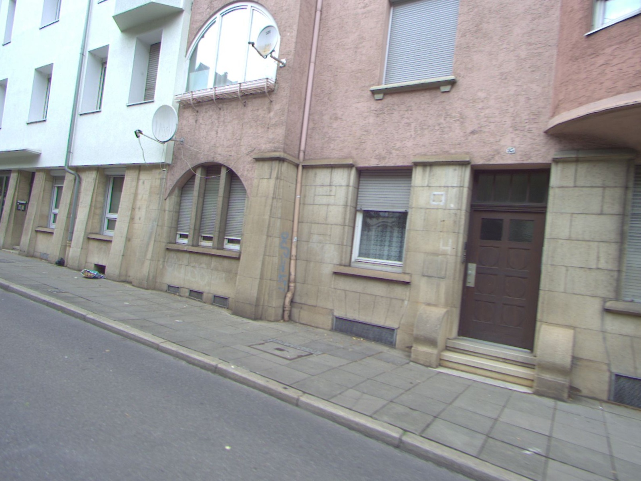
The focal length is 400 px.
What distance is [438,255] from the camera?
6.58 m

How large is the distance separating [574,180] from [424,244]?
2383mm

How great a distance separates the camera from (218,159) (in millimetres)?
8938

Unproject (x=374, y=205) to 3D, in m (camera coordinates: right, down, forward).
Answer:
(1.04, -0.66, 7.62)

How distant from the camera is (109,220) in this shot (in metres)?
11.8

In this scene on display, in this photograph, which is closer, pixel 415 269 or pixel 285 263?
pixel 415 269

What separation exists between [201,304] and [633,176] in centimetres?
794

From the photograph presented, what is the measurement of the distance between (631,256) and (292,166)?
5.93 meters

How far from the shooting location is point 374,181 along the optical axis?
7.70 m

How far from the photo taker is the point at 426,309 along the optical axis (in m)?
6.29

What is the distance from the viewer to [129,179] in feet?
35.2

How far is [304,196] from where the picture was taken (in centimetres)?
825

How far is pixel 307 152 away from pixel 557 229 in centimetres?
491

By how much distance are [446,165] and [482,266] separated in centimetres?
175

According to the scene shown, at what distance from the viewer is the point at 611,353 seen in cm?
513

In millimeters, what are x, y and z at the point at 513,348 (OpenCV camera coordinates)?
(3054, 1644, 6101)

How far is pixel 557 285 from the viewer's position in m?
5.56

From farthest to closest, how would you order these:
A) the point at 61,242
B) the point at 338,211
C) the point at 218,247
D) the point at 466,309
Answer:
the point at 61,242, the point at 218,247, the point at 338,211, the point at 466,309

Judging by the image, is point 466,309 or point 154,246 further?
point 154,246

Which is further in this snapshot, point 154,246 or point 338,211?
point 154,246

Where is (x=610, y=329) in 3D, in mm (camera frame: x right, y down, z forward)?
(3937, 1165, 5166)

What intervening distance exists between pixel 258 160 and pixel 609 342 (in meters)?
6.69

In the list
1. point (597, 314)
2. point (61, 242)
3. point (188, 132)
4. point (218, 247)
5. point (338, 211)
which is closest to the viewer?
point (597, 314)
